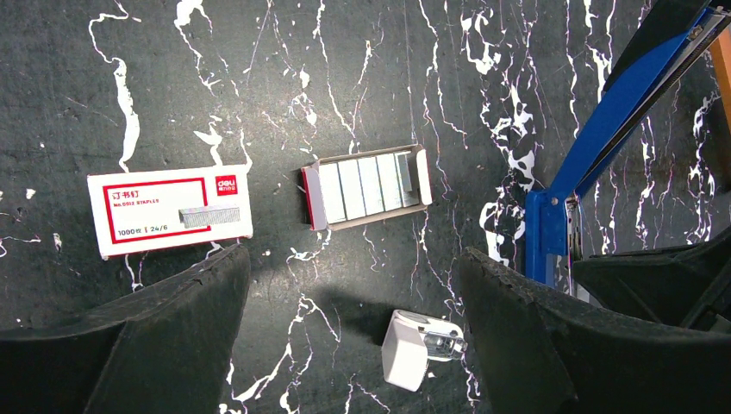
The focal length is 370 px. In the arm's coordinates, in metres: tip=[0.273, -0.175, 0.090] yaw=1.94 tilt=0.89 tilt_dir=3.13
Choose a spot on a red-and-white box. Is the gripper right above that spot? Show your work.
Red-and-white box: pixel (176, 207)
Spot straight below the gripper: (299, 232)
Offset right in the image ≈ -0.065 m
Offset up in the image ≈ 0.017 m
Image right, in the arm's axes = (cos(yaw), sin(yaw)) = (cos(1.94), sin(1.94)) = (-0.361, 0.933)
Image up, in the arm's axes = (-sin(yaw), cos(yaw)) = (-0.933, -0.361)
Move = offset right × image right + offset up × image up = -0.065 × (-0.361, 0.933) + 0.017 × (-0.933, -0.361) = (0.008, -0.067) m
New position = tip + move = (0.273, -0.175) + (0.008, -0.067) = (0.281, -0.242) m
Length of the move = √(0.008² + (-0.067)²) = 0.067 m
Lined up (within 0.02 m)? 0.067 ≥ 0.02, so no
